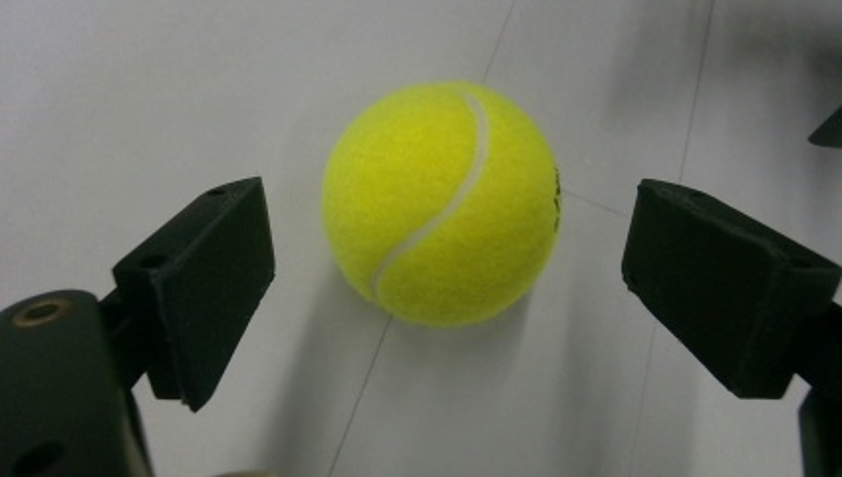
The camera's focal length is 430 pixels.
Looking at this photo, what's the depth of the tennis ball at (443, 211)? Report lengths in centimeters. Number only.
9.4

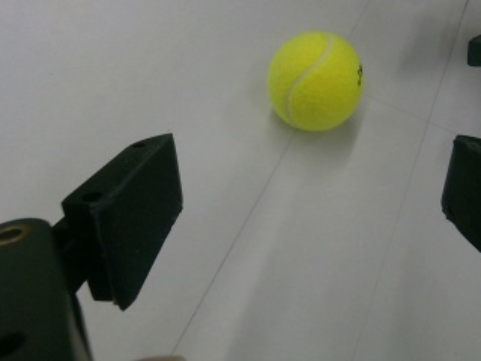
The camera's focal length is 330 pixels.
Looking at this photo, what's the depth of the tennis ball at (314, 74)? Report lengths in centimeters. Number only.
19.9

